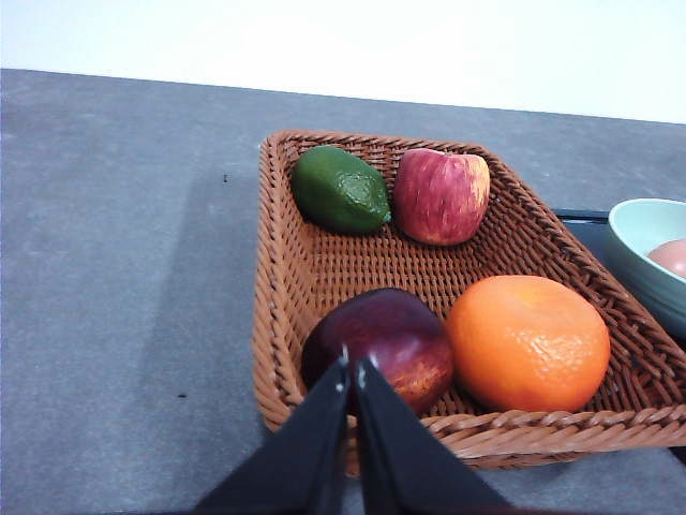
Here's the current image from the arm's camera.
What is the depth value of the apple at pixel (441,196)? Reply in plain English.
=> I'd say 0.335 m.
what is distance of the spot at pixel (668,45) to the camera
Reply in plain English.
=> Estimated at 0.724 m.
Would you say the dark red fruit at pixel (386,338) lies more than 0.088 m from where the camera is?
=> yes
I want the one farther from the camera, the spot at pixel (43,282) or the spot at pixel (360,21). Reply in plain English.
=> It would be the spot at pixel (360,21).
What's the 3D distance the dark red fruit at pixel (386,338) to the apple at pixel (441,196)? Reply in plain English.
=> 0.160 m or so.
What's the camera depth reading for the spot at pixel (46,190)? Reply in plain English.
=> Somewhere near 0.393 m.
quick check: the spot at pixel (599,42) or the spot at pixel (548,383) closer to cam? Reply in plain English.
=> Closer: the spot at pixel (548,383)
